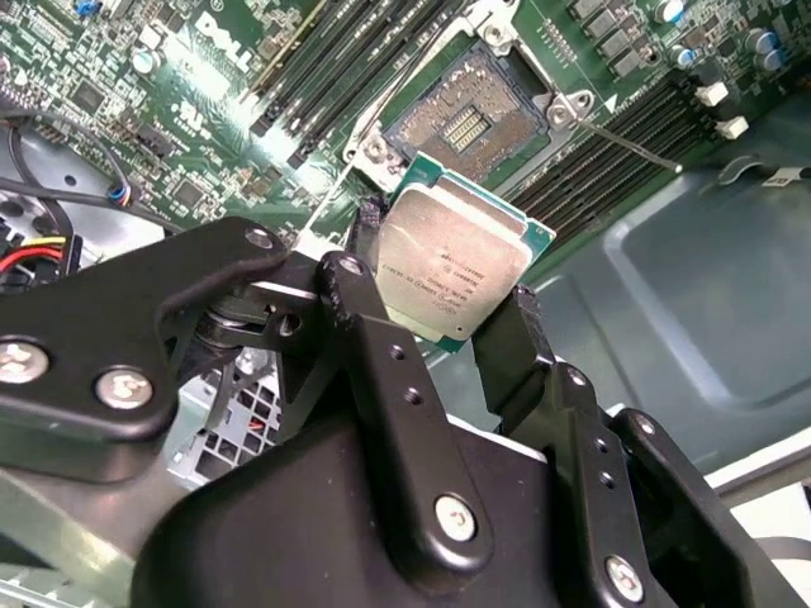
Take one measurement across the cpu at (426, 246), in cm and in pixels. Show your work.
Actual size ≈ 4.2 cm
Opposite edges: (382, 219), (505, 295)
Apparent size = √((505 - 382)² + (295 - 219)²) = 145 px
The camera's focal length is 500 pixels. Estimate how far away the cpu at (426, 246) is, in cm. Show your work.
Depth = focal length · actual size / apparent size = 500 · 4.2 / 145 = 14.5 cm
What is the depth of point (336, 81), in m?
0.220
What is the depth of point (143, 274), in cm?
8.0
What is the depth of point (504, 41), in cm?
20.9
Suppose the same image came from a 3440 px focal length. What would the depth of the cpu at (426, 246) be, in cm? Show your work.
Depth = focal length · actual size / apparent size = 3440 · 4.2 / 145 = 99.6 cm
